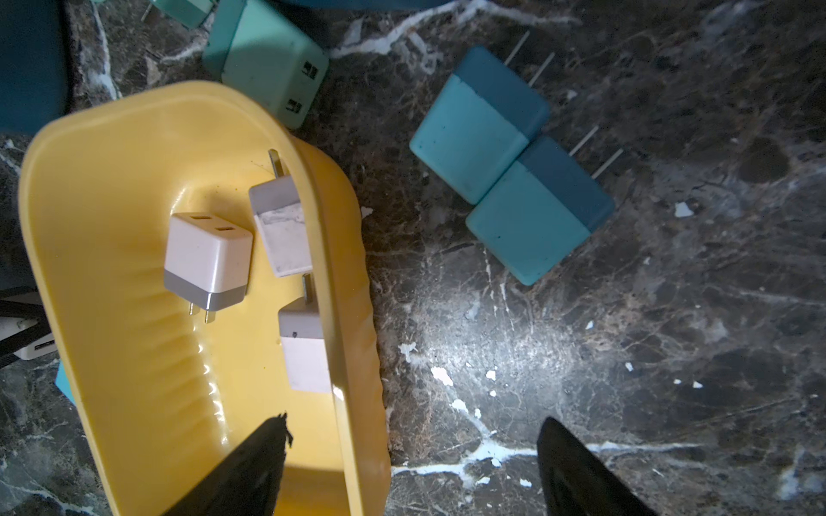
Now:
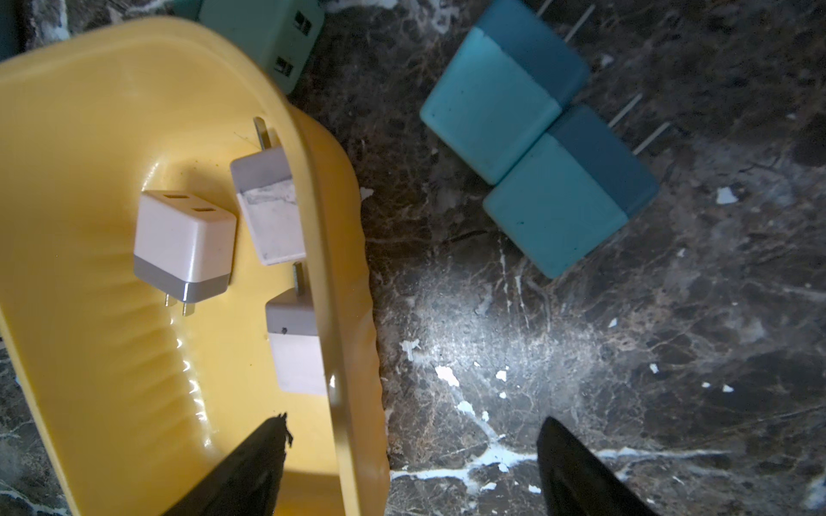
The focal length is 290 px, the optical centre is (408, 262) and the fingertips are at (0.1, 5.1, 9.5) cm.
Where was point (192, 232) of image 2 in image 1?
[215, 249]
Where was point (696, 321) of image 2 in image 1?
[664, 323]
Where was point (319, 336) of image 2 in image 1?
[324, 339]
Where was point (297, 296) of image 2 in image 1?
[306, 303]
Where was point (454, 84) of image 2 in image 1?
[437, 121]
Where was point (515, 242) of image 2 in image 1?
[494, 254]
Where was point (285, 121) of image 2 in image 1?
[294, 157]
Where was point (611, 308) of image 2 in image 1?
[587, 312]
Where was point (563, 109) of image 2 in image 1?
[530, 140]
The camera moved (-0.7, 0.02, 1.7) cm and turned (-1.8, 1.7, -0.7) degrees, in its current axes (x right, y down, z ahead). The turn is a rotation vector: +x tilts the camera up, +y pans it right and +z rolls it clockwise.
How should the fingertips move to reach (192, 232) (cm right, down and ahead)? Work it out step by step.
Same point in image 1: (215, 249)
Lens distortion: small
Without the rotation = (215, 249) rotated by (1.8, -1.7, 0.7) degrees = (202, 237)
Disparity in x = 202 − 192 = 10 px
Pixels from centre = 202 − 408 = -206 px
Depth = (focal length × move right − pixels from centre × move ahead) / disparity = (290 × (-0.7) − (-206) × 1.7) / 10 = (-203 − (-350.2)) / 10 = 147.2 / 10 = 14.7 cm
Right of the camera = (x − centre x) × depth / focal length = (192 − 408) × 14.7 / 290 = -10.9 cm
Down from the camera = (y − centre y) × depth / focal length = (232 − 262) × 14.7 / 290 = -1.5 cm
From the fingertips = (right, down, depth) − fingertips = (-10.9, -1.5, 14.7) − (0.1, 5.1, 9.5) = (-11.0, -6.6, 5.2) cm
Between the fingers? no
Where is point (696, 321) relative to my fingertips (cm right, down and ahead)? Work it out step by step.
Same point in image 1: (664, 323)
Lens distortion: small
Without the rotation = (664, 323) rotated by (1.8, -1.7, 0.7) degrees = (647, 315)
Disparity in x = 647 − 696 = -49 px
Pixels from centre = 647 − 408 = 239 px
Depth = (focal length × move right − pixels from centre × move ahead) / disparity = (290 × (-0.7) − 239 × 1.7) / (-49) = (-203 − 406.3) / (-49) = -609.3 / (-49) = 12.4 cm
Right of the camera = (x − centre x) × depth / focal length = (696 − 408) × 12.4 / 290 = 12.3 cm
Down from the camera = (y − centre y) × depth / focal length = (321 − 262) × 12.4 / 290 = 2.5 cm
From the fingertips = (right, down, depth) − fingertips = (12.3, 2.5, 12.4) − (0.1, 5.1, 9.5) = (12.2, -2.6, 2.9) cm
Between the fingers? no
